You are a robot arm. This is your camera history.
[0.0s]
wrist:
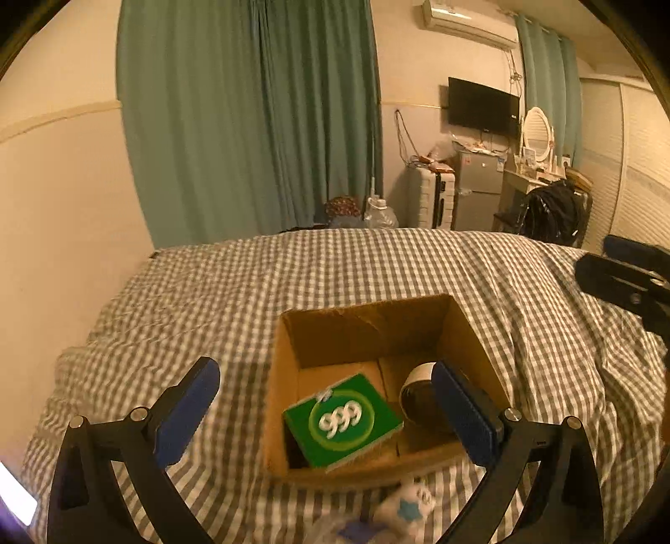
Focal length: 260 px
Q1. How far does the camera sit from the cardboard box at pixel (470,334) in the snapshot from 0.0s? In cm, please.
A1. 25.5

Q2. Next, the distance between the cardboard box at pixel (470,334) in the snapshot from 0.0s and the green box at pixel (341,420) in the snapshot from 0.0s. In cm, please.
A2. 16.7

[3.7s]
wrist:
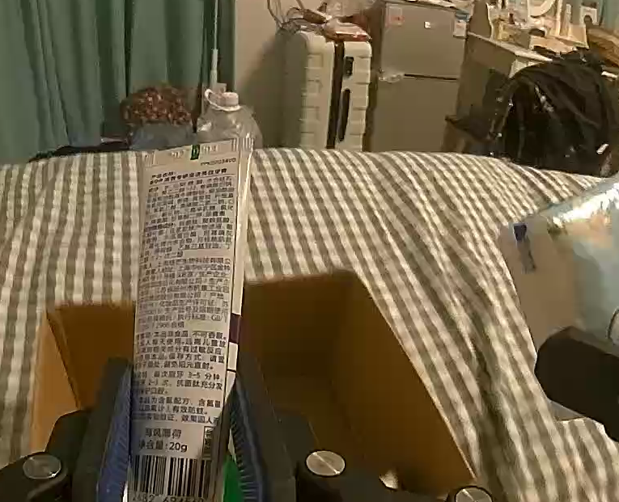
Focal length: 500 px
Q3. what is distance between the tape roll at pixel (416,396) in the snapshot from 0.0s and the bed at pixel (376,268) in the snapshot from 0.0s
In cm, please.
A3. 28.3

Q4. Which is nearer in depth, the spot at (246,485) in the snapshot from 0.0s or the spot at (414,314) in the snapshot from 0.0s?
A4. spot at (246,485) in the snapshot from 0.0s

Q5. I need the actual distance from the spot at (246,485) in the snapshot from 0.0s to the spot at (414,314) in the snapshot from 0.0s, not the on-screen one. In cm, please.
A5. 29.3

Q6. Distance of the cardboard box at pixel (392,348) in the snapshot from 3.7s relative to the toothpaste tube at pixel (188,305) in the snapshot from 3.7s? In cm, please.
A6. 22.3

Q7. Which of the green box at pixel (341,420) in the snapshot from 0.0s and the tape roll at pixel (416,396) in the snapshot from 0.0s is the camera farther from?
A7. tape roll

